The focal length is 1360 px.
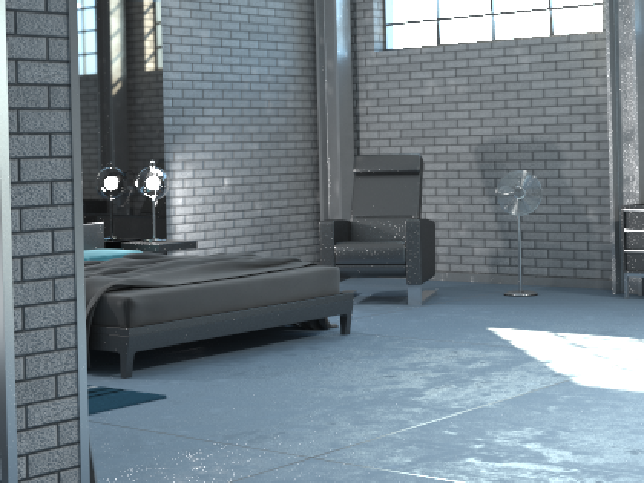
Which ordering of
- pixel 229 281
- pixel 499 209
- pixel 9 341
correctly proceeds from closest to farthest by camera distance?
1. pixel 9 341
2. pixel 229 281
3. pixel 499 209

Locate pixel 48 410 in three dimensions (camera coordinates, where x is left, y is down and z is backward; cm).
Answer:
(81, 50, -404)

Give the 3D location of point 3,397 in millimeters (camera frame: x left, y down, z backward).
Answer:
(915, 449, -3912)

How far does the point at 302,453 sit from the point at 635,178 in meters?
5.67

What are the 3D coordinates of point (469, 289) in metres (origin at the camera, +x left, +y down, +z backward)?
(-1.18, 0.38, -11.00)

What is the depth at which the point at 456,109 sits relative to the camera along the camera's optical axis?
453 inches

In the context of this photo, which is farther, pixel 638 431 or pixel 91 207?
pixel 91 207

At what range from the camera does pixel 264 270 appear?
26.9ft

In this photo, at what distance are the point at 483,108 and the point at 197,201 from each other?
2.51 meters

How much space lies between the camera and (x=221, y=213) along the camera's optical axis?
36.8 ft

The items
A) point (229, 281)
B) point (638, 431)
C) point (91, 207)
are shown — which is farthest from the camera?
point (91, 207)

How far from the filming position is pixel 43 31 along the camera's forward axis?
3977 mm

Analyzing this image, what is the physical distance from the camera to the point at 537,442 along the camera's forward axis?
5373 millimetres

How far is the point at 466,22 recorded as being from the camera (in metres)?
11.6

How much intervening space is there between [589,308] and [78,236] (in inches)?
238

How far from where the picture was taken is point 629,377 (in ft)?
22.2

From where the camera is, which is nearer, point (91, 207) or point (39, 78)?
point (39, 78)

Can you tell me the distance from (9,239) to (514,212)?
6856 mm

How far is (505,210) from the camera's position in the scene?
10350mm

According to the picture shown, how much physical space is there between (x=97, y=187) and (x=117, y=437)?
15.0 feet

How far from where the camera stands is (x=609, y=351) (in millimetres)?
7600

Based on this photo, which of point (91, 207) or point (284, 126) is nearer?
point (91, 207)

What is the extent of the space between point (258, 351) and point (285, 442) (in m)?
2.43
